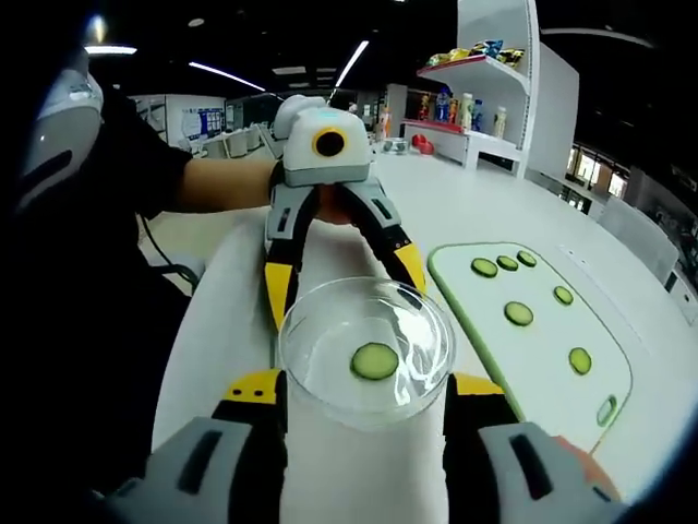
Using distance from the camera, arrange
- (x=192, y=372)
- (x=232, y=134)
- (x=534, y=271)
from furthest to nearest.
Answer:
1. (x=232, y=134)
2. (x=534, y=271)
3. (x=192, y=372)

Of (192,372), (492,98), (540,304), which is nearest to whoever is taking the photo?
(192,372)

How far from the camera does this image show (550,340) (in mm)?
154

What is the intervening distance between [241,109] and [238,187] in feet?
23.84

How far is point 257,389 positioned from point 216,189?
32.5 centimetres

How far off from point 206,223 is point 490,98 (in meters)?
2.74

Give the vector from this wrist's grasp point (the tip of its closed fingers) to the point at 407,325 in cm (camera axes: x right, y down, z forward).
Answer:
(2.1, -1.3, 2.3)

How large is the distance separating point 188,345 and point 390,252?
0.621 feet

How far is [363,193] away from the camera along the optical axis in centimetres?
19.9

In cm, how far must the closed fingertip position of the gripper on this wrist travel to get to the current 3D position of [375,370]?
1.5

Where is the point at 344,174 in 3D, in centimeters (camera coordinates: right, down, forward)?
(-1.3, -7.7, 18.9)

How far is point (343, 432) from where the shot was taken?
11.1cm

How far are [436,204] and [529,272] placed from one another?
0.754 feet

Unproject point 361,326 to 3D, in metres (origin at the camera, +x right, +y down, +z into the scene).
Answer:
(0.002, 0.045, 0.160)

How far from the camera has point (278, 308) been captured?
0.14 m

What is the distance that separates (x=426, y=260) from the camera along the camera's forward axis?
263 millimetres

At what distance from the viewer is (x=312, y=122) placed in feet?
0.49

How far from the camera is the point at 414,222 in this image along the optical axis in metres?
0.35

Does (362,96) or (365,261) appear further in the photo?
(362,96)

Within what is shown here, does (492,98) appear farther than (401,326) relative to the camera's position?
Yes

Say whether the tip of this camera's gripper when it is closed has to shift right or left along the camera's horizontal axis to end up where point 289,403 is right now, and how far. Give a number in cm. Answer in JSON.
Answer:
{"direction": "left", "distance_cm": 5.6}

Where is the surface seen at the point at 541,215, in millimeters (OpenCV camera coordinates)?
(482, -127, 460)

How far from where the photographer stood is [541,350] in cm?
14.6

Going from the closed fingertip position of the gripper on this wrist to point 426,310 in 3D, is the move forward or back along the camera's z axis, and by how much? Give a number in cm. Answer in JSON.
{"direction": "forward", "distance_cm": 1.9}

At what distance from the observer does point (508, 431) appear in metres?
0.05

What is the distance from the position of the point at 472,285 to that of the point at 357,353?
14.4 centimetres

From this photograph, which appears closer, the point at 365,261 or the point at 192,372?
the point at 192,372
